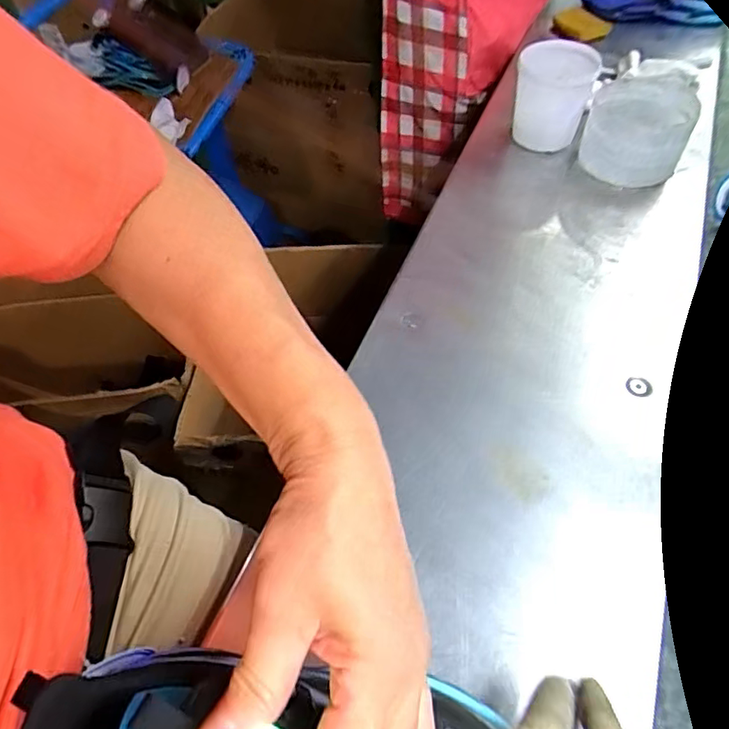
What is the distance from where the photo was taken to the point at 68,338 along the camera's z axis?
1332mm

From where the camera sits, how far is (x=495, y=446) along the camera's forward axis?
0.37 metres

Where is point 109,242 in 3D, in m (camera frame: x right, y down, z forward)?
(-0.111, -0.053, 0.234)

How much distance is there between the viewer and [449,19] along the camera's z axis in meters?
0.63

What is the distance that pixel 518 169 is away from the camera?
21.82 inches

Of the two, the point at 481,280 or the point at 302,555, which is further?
the point at 481,280

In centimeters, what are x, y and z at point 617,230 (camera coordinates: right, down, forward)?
(22.9, -12.2, 48.8)

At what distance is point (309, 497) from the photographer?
194 millimetres

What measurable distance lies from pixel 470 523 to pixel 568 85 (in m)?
0.42

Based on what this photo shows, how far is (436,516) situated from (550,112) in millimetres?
420

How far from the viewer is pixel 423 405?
396 millimetres

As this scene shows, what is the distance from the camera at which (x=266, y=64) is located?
1.13 meters

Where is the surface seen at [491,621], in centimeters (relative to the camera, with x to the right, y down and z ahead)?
(7.3, 14.8, 30.9)

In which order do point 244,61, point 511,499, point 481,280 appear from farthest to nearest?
point 244,61 → point 481,280 → point 511,499

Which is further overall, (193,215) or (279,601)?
(193,215)

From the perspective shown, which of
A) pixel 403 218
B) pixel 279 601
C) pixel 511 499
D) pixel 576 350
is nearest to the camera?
pixel 279 601

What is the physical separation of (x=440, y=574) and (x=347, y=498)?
16.3 centimetres

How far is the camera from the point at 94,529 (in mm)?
340

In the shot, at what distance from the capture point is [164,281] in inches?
9.41

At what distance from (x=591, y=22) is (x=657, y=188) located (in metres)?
0.35

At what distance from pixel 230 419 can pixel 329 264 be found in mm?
314

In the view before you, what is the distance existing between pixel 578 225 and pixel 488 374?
191mm

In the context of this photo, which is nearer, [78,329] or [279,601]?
[279,601]
